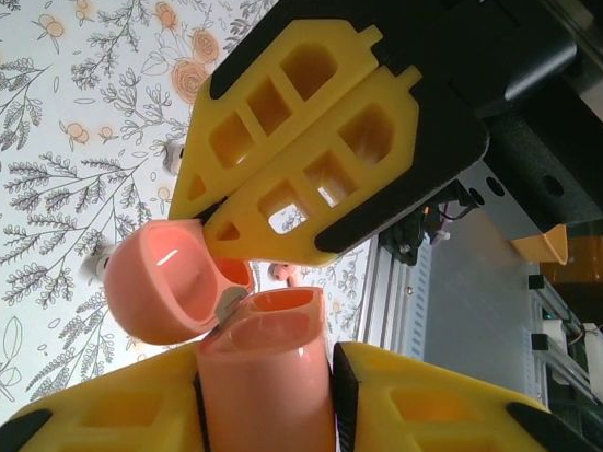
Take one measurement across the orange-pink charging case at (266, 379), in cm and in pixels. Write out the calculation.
Actual span ≈ 2.0 cm
Endpoints: (200, 385), (328, 375)
Span in the image = √((328 - 200)² + (385 - 375)²) = 128 px
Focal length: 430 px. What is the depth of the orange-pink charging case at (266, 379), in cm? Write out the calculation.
Depth = focal length × actual span / span in the image = 430 × 2.0 / 128 = 6.7 cm
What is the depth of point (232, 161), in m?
0.111
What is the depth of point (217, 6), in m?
0.373
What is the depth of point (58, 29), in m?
0.267
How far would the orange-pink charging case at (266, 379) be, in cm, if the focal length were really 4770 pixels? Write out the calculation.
Depth = focal length × actual span / span in the image = 4770 × 2.0 / 128 = 74.5 cm
